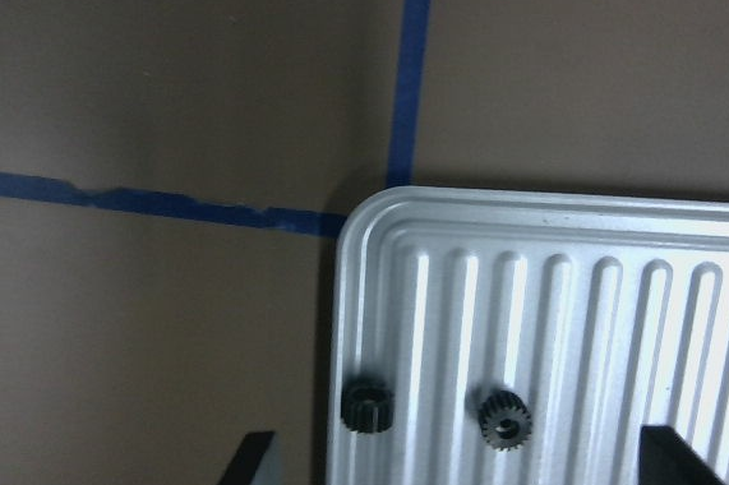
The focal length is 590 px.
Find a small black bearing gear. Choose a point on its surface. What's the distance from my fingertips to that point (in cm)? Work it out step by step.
Where the fingertips would meet: pixel (456, 446), depth ~ 16.0 cm
Small black bearing gear: pixel (503, 414), depth ~ 24.1 cm
Ahead = object depth - fingertip depth = 24.1 - 16.0 = 8.1 cm
Right of the fingertips ~ 2.5 cm
Down from the fingertips ~ 1.7 cm
Straight-line distance = sqrt(ahead**2 + right**2 + down**2) = sqrt(8.1**2 + 2.5**2 + 1.7**2) = 8.6 cm
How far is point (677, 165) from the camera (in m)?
0.232
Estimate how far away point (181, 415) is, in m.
0.261
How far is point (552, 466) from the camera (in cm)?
25.8
